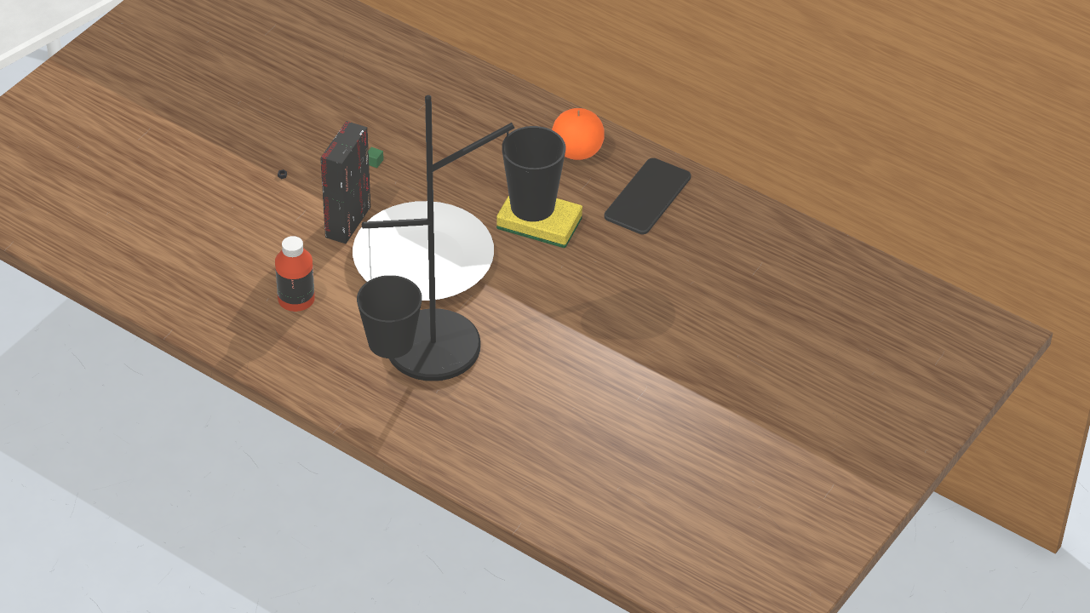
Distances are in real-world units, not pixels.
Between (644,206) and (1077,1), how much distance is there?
0.715m

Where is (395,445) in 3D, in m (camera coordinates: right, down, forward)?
(-0.207, 0.193, 3.810)

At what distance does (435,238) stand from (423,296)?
5.29 inches

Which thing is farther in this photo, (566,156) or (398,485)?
(398,485)

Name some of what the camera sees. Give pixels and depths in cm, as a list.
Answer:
- cube (375,157): 418.7 cm
- plate (409,249): 407.4 cm

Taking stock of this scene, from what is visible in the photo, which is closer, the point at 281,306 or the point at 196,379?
the point at 281,306

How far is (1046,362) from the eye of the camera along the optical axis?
14.282 ft

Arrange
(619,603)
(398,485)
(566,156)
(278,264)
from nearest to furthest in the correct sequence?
(619,603) < (278,264) < (566,156) < (398,485)

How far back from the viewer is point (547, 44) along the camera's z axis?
4.611 m

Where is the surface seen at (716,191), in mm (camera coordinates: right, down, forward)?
(261, -174, 4175)

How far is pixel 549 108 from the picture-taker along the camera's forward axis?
4.302 metres

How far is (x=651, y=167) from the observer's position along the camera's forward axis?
419.9cm

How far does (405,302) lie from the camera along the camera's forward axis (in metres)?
3.816

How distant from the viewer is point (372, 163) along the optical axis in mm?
4197

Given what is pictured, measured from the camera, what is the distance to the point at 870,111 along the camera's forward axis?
4251 millimetres

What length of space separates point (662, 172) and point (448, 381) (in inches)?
21.02

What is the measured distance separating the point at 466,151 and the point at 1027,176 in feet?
3.102

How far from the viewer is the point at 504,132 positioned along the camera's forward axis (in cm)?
368.8
